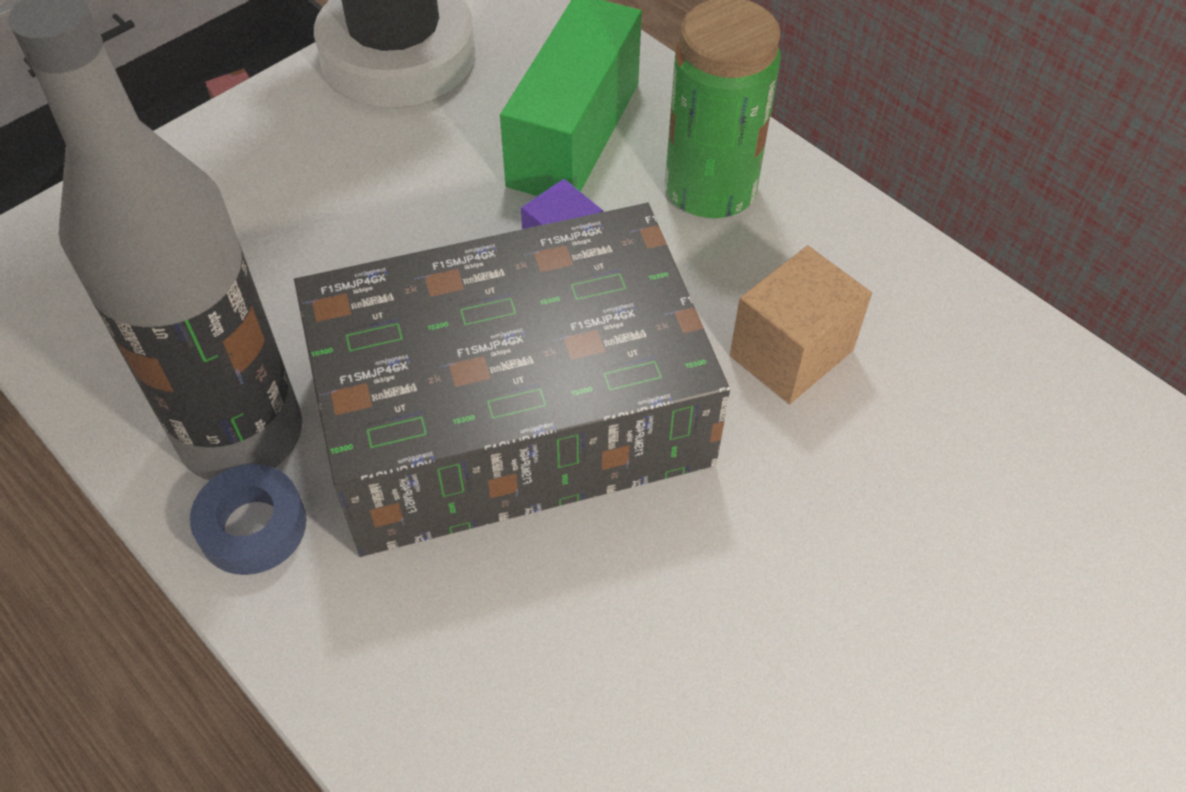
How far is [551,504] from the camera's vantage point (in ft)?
2.190

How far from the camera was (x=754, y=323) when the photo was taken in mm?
688

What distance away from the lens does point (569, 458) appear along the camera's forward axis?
0.631 meters

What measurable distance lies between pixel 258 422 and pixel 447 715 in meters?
0.193

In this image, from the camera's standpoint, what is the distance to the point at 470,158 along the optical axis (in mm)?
831

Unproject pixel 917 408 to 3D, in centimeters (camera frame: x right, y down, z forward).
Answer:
(20.0, 0.8, 71.2)

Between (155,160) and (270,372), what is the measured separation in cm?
15.5

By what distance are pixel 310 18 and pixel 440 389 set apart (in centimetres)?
139.9

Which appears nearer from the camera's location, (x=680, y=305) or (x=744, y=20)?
(x=680, y=305)

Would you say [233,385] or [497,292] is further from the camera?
[497,292]

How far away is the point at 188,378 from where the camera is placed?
1.944 feet

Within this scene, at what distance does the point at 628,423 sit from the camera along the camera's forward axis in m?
0.619

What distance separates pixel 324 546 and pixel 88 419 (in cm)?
17.7

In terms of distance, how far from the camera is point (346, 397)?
615mm

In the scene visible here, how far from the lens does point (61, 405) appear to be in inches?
27.94

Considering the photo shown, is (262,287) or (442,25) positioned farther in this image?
(442,25)

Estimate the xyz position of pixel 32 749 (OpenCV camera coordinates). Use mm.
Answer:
(-695, 439, 1438)
